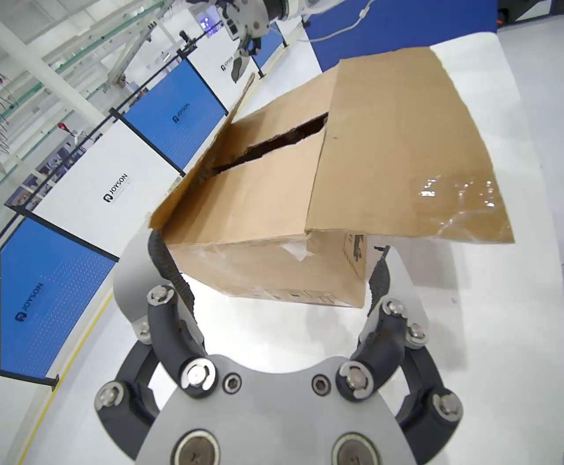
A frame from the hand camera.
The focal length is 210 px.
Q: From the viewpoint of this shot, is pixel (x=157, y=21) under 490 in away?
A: yes
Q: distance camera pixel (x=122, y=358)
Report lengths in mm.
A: 1561
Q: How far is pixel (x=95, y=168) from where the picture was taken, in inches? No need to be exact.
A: 87
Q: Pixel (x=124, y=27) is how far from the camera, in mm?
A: 6229
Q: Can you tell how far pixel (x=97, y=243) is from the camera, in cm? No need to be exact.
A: 226
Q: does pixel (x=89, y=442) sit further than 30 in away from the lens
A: yes
